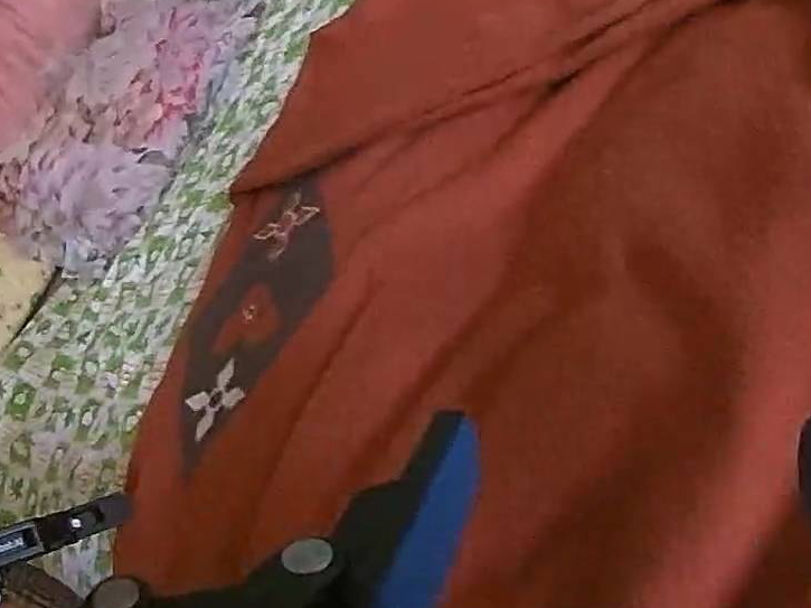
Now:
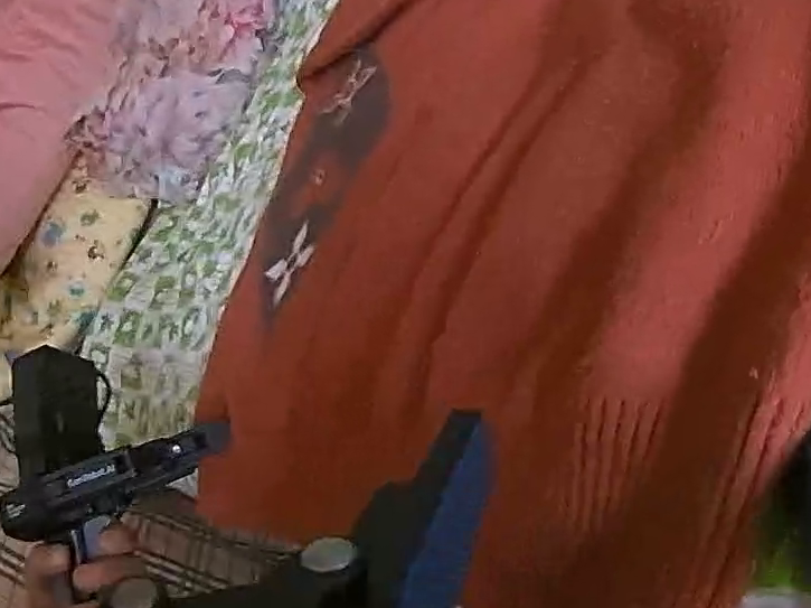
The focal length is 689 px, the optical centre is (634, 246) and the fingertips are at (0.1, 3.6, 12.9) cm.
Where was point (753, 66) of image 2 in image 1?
[769, 380]
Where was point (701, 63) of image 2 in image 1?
[710, 355]
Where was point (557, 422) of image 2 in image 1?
out of view
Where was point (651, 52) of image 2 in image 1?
[651, 318]
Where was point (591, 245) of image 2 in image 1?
[585, 508]
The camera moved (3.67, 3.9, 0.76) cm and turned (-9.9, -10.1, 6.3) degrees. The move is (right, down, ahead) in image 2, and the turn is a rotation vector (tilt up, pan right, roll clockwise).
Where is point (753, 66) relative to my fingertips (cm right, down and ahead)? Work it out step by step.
Match in image 1: (769, 380)
Lens distortion: small
Without the rotation = (769, 380) rotated by (9.9, 10.1, -6.3) degrees = (906, 240)
Disparity in y = 240 - 66 = 174 px
Pixels from centre = 240 - 246 = -6 px
Depth = (focal length * move down - pixels from centre * move ahead) / disparity = (689 * 3.9 - (-6) * 0.76) / 174 = (2687.1 - (-4.56)) / 174 = 2691.66 / 174 = 15.5 cm
Right of the camera: about 2.8 cm
Down from the camera: about -4.2 cm
Offset = (right, down, depth) - fingertips = (2.8, -4.2, 15.5) - (0.1, 3.6, 12.9) = (2.7, -7.8, 2.6) cm
Between the fingers? no
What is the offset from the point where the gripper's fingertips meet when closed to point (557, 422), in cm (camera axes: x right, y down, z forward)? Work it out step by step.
Match in image 1: out of view, so can't triangulate
Estimated depth: about 14.6 cm
Right of the camera = (x - centre x) * depth / focal length = (557 - 634) * 14.6 / 689 = -1.6 cm
Down from the camera = (y - centre y) * depth / focal length = (422 - 246) * 14.6 / 689 = 3.7 cm
Offset = (right, down, depth) - fingertips = (-1.6, 3.7, 14.6) - (0.1, 3.6, 12.9) = (-1.7, 0.1, 1.7) cm
Between the fingers? no
